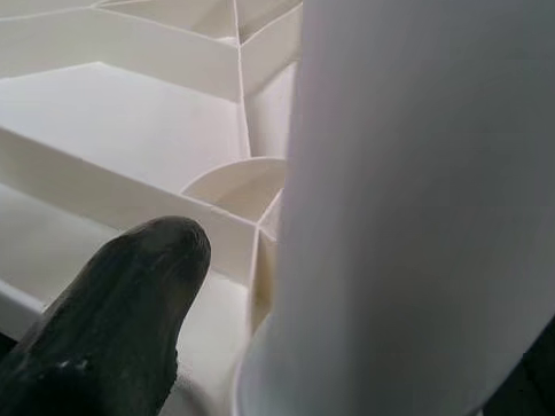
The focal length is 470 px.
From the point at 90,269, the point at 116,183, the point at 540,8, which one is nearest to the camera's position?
the point at 540,8

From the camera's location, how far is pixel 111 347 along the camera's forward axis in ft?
0.200

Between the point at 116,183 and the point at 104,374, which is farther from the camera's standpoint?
the point at 116,183

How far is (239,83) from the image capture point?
0.755 feet

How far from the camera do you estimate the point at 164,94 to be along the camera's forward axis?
237mm

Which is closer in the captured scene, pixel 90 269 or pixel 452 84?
pixel 452 84

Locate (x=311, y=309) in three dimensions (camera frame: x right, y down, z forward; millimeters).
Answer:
(5, 13, 62)

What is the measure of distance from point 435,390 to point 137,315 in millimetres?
41

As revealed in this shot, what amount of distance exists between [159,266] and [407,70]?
47mm

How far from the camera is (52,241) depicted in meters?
0.164

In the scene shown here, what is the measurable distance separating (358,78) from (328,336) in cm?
3.3

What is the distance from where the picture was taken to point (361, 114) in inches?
2.04

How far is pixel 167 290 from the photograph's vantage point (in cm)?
7.3

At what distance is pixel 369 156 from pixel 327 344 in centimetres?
2.6

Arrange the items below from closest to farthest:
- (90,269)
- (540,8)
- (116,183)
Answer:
1. (540,8)
2. (90,269)
3. (116,183)

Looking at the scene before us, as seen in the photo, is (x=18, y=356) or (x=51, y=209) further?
(x=51, y=209)

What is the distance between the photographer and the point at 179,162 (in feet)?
0.629

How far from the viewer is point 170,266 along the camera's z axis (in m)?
0.076

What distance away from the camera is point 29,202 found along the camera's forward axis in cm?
17.6

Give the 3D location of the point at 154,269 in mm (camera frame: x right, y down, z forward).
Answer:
(-19, 9, 72)

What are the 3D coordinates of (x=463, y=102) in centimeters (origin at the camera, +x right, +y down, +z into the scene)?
(1.9, -1.1, 4.7)

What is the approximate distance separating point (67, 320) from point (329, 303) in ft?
0.110

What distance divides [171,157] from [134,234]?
119mm
